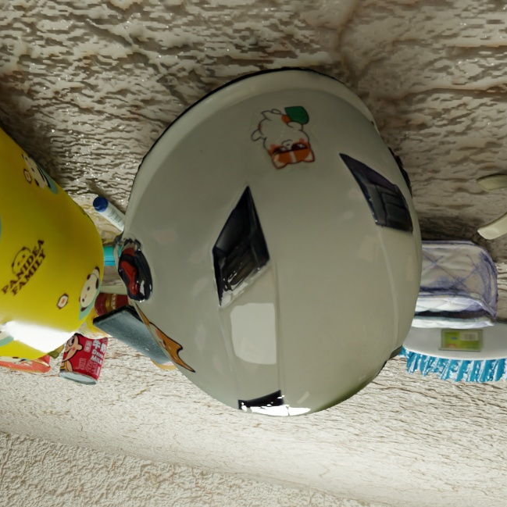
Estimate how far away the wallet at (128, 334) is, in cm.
93.1
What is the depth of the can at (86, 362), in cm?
117.5
